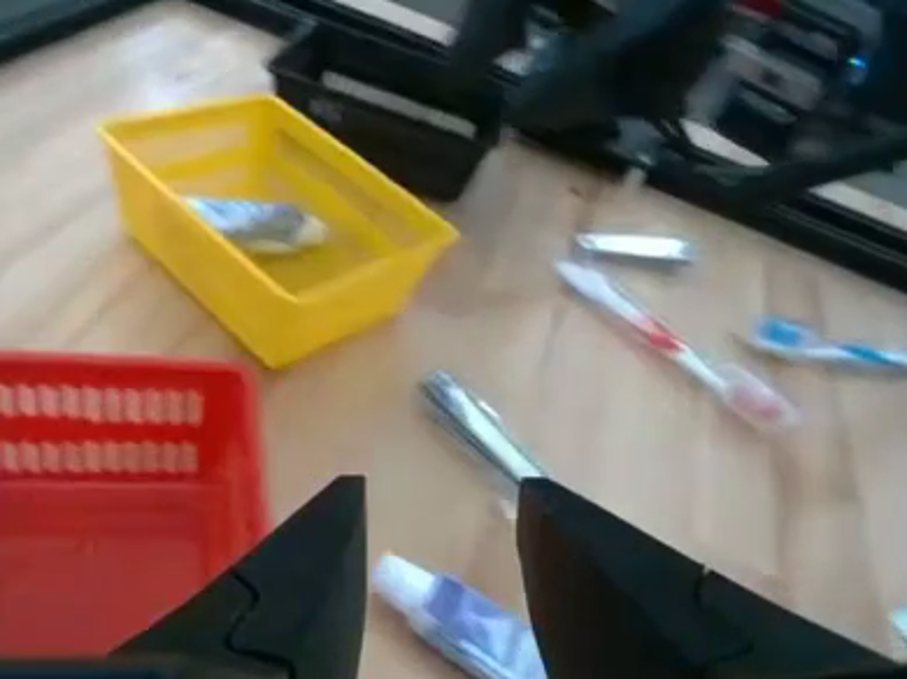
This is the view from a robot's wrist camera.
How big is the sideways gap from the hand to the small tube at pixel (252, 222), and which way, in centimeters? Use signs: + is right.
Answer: -7.3
